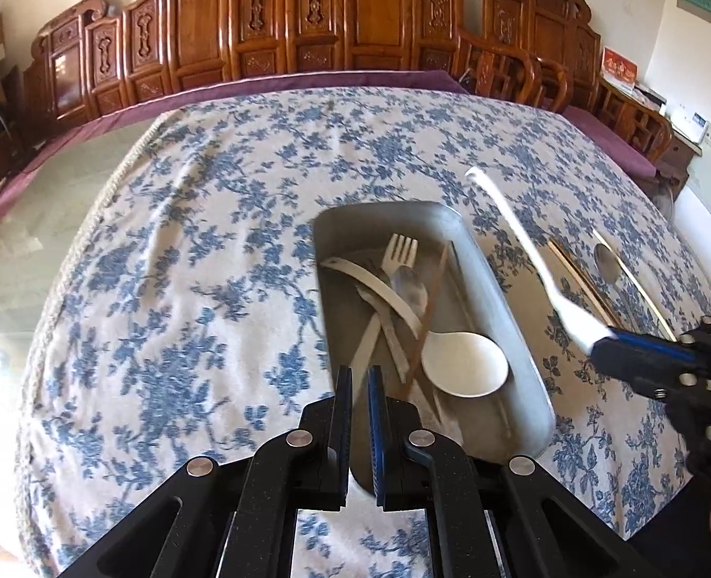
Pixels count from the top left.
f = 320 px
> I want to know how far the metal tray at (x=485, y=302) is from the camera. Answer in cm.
22.5 cm
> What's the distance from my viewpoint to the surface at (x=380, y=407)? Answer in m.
0.091 m
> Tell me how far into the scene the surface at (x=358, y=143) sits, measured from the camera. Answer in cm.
42.0 cm
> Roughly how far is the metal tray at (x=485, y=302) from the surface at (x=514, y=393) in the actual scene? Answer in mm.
70 mm
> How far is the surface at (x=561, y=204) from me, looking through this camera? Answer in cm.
36.8 cm
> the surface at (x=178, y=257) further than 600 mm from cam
No
